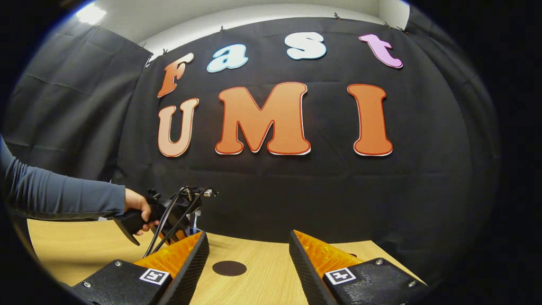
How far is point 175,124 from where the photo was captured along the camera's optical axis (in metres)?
0.77

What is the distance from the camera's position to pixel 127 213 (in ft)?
0.73

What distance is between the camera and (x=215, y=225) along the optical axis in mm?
645

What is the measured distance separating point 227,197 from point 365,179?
1.745 feet

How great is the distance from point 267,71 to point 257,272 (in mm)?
837

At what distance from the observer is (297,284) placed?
28.7 cm

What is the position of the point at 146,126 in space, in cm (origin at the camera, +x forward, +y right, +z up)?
(84.2, -76.5, 19.9)

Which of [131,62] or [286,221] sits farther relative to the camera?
[131,62]

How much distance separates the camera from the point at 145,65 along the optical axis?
3.193 ft

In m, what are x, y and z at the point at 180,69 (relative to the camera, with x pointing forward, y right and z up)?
(0.865, -0.556, 0.623)

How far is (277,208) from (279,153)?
23.0 cm

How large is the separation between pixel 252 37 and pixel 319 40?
0.38 m

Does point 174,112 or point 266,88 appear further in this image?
point 174,112

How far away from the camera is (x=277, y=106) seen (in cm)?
63.0

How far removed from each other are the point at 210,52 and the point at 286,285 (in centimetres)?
125.5

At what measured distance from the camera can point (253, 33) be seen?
78.3 cm

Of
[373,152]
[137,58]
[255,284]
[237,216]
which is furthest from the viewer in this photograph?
[137,58]

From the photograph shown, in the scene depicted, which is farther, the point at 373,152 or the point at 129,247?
the point at 373,152

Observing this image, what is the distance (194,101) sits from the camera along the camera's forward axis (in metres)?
0.75

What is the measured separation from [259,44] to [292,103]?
479 millimetres

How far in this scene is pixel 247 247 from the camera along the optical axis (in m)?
0.52

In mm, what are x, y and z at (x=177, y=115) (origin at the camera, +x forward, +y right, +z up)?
(773, -479, 226)

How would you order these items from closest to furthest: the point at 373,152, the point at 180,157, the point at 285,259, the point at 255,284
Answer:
1. the point at 255,284
2. the point at 285,259
3. the point at 373,152
4. the point at 180,157
